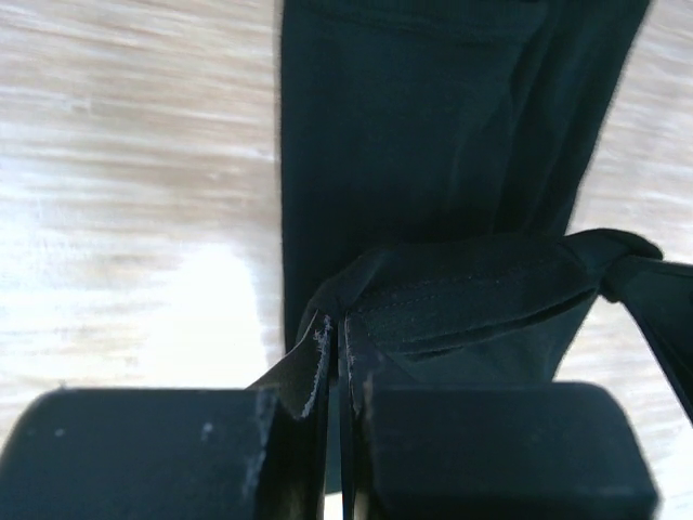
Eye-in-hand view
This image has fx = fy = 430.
what depth is the surface at (654, 46) at
0.217 m.
I'm wondering how far the surface at (69, 294) is from the surface at (654, 46).
0.305 m.
What distance is the surface at (391, 275) from the camera at?
0.161 m.
Find the depth of the surface at (483, 260).
0.176 m.
What's the range from the camera to the surface at (69, 294)?
0.179 m.
Which is nearest the camera out of the surface at (514, 141) and the surface at (37, 417)?
The surface at (37, 417).
Depth to the surface at (370, 363), please.
0.092 m.
